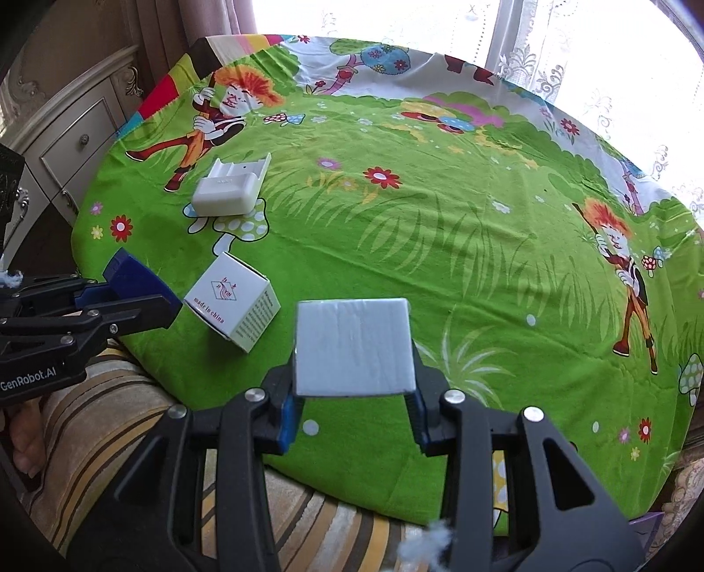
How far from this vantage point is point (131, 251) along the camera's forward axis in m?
0.201

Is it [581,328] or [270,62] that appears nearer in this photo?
[581,328]

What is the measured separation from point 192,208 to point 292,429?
0.236 meters

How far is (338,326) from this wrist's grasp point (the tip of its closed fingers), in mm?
45

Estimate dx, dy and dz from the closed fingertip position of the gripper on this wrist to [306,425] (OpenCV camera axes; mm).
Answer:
(-31, 54, 12)

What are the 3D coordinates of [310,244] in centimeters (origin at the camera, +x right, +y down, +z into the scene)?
(-3.6, -2.2, 20.9)

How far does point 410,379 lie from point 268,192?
21.6cm

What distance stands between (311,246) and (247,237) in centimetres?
5.6

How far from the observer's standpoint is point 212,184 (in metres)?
0.212

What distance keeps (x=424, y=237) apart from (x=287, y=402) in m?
0.175

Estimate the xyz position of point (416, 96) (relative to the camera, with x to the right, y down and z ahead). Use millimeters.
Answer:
(104, -310, 393)

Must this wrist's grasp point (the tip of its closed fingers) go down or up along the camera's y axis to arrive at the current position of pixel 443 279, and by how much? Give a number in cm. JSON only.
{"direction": "up", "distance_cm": 3.2}

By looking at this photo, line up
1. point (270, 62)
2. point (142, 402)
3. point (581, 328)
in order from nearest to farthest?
point (142, 402)
point (581, 328)
point (270, 62)

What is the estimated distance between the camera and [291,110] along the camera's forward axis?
34.1 centimetres

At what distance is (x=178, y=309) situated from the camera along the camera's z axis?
0.130m

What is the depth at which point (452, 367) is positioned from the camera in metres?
0.162

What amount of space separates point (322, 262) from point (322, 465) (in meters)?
0.141

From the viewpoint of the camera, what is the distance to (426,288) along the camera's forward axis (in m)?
0.192

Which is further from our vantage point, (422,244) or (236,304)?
(422,244)

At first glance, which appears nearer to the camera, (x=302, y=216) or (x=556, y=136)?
(x=302, y=216)

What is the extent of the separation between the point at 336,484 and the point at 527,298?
0.195 metres

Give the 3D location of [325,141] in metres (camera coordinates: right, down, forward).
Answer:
(-0.036, -0.153, 0.289)

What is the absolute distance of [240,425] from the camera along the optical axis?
0.203 feet

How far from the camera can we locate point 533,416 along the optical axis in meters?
0.061

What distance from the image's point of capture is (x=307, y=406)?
14.8 centimetres

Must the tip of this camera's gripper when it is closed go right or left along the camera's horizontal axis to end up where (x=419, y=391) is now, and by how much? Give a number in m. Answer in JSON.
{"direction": "right", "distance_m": 0.019}

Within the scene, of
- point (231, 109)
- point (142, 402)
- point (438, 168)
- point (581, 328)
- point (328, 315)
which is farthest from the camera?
point (231, 109)
